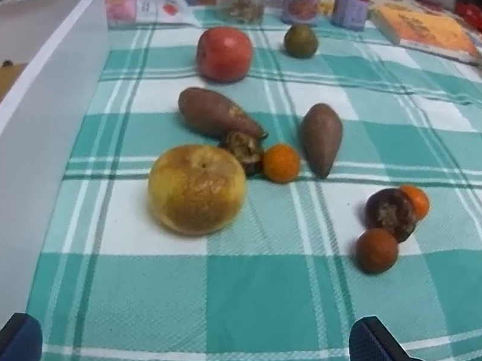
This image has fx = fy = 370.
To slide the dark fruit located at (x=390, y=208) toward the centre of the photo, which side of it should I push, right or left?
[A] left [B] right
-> [B]
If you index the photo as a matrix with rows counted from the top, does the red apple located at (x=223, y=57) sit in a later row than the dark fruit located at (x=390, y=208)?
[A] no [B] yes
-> [A]
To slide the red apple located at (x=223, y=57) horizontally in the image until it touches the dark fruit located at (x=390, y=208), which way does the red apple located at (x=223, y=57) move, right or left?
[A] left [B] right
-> [B]
